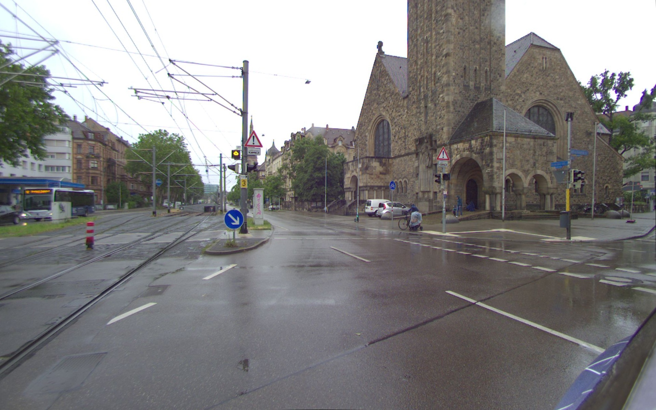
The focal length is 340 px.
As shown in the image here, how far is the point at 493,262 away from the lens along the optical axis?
853cm

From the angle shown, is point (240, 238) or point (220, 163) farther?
point (220, 163)

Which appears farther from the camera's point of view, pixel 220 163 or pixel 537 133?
pixel 220 163

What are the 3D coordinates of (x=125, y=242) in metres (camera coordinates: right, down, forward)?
(-7.11, 1.44, 12.21)

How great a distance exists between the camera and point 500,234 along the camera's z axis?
56.1 feet

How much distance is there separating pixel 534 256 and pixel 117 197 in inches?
3447

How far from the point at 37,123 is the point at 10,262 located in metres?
35.6

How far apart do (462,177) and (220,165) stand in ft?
94.8

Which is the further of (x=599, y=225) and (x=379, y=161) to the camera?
(x=379, y=161)

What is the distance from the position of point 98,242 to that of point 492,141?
26719 mm

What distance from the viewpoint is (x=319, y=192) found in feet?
174

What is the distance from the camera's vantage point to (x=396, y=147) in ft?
134

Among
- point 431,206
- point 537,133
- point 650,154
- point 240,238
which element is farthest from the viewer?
point 650,154

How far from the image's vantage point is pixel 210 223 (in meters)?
10.1

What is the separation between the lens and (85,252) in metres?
9.65

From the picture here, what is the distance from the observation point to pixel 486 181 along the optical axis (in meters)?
27.5

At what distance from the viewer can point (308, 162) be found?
196 ft

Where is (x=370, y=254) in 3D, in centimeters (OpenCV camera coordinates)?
(139, 151, 1005)

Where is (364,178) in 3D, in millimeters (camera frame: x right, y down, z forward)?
(4919, -2593, 41061)

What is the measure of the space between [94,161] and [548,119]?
8836 cm

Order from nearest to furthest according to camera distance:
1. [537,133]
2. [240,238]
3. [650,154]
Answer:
1. [240,238]
2. [537,133]
3. [650,154]

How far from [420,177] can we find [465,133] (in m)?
6.90

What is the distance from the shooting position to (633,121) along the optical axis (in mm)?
56133
